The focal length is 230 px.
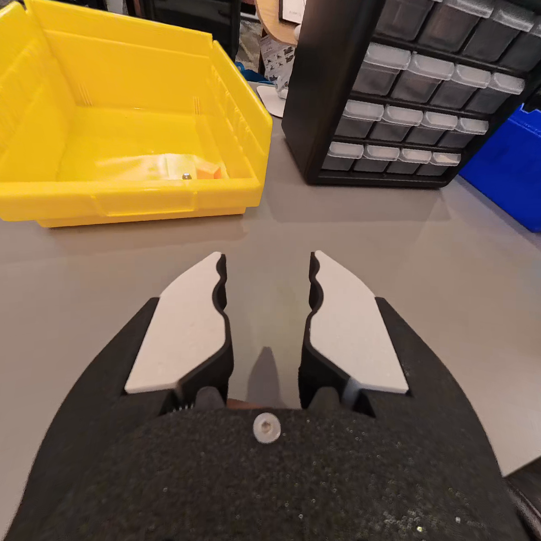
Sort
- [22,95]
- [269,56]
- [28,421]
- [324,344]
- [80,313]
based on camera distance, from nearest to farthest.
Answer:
[324,344]
[28,421]
[80,313]
[22,95]
[269,56]

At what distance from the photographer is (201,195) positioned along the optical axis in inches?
8.11

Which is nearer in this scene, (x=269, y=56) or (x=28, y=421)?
(x=28, y=421)

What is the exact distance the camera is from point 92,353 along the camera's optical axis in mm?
156

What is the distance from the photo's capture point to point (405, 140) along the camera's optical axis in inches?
12.39

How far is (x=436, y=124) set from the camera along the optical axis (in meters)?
0.29

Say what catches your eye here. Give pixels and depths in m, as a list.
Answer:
- yellow plastic storage bin [132,200]: 0.188 m

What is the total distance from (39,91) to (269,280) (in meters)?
0.32

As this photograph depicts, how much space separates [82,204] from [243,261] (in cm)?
13.6

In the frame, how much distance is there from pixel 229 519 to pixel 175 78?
0.48 m

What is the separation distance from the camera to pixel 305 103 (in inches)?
11.97

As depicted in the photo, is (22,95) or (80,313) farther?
(22,95)

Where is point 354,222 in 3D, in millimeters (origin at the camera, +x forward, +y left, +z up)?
(299, -110, 63)

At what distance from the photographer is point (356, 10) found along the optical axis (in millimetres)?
201

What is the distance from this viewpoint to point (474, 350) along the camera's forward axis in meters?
0.22

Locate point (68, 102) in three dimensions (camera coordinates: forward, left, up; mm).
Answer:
(306, 272, 227)

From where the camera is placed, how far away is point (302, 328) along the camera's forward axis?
0.644ft

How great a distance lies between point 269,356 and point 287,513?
5.56 inches
